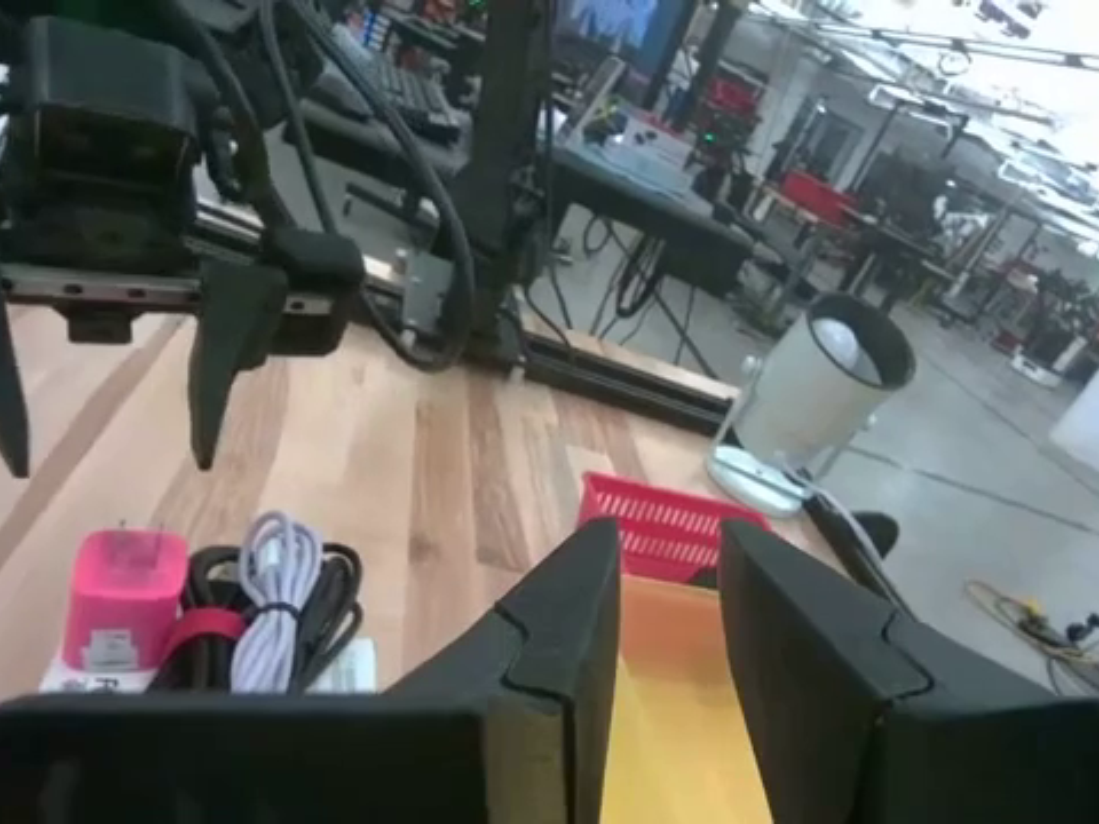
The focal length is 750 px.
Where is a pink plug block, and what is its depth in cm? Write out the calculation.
Location: (131, 561)
Edge pixels: (117, 669), (135, 531)
Apparent size = sqrt((135 - 117)^2 + (669 - 531)^2) = 139 px
Actual size: about 4.9 cm
Distance = focal length * actual size / apparent size = 750 * 4.9 / 139 = 26.4 cm
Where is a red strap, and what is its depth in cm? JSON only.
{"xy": [209, 619], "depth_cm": 27.2}
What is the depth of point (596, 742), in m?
0.07
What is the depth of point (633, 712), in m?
0.41
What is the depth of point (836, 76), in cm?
473.4
